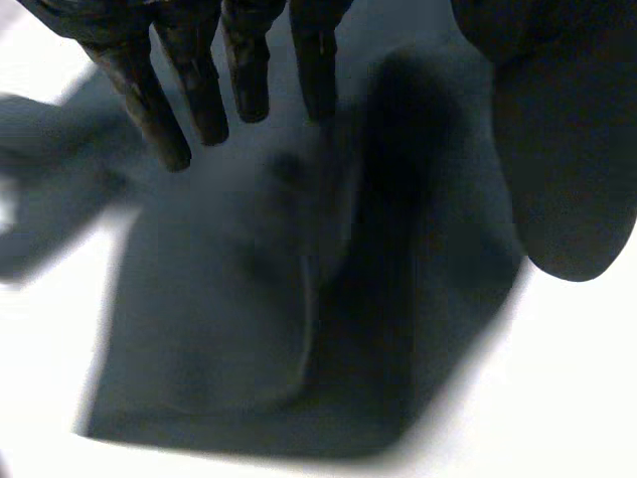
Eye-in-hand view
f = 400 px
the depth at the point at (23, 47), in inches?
Estimated at 22.6 inches.
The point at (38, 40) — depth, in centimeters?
Looks like 56.2 centimeters.
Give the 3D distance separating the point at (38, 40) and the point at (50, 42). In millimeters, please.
Around 47 millimeters, point to point.
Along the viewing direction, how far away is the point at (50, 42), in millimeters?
Maybe 535 millimeters.
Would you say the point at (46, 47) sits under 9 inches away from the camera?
No.
